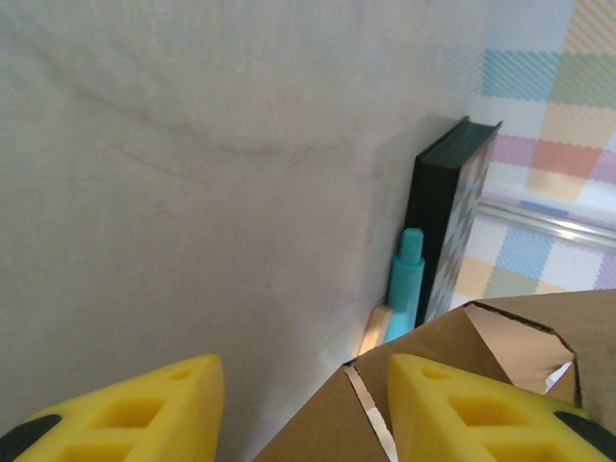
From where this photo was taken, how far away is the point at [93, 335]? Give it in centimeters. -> 12.8 centimeters.
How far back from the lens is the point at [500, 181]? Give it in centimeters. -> 74.5 centimeters.
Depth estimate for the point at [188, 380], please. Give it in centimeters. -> 7.6 centimeters.
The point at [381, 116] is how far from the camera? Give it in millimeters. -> 268 millimeters.
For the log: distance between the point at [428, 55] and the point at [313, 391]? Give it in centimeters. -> 29.9 centimeters.
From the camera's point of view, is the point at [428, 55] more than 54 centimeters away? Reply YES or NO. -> NO.
